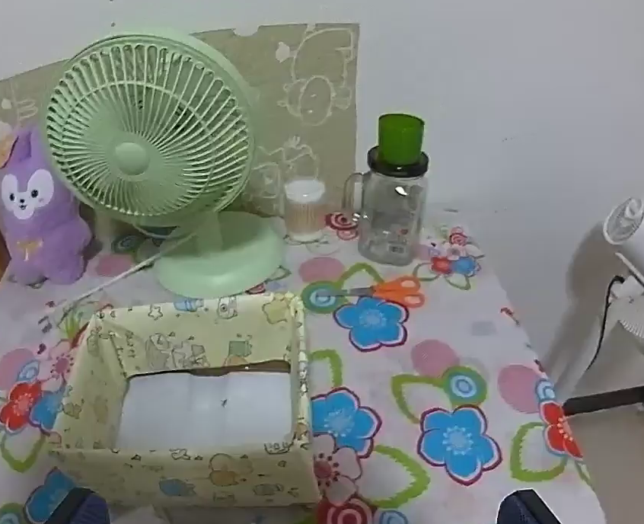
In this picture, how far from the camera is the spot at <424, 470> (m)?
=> The spot at <424, 470> sits about 0.377 m away.
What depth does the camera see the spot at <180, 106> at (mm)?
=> 376 mm, roughly.
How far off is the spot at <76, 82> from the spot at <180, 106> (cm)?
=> About 10.1 cm apart.
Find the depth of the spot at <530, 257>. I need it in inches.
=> The spot at <530, 257> sits about 32.4 in away.
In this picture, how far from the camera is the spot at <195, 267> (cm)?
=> The spot at <195, 267> sits about 57.8 cm away.
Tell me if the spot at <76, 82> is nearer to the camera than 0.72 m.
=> Yes.
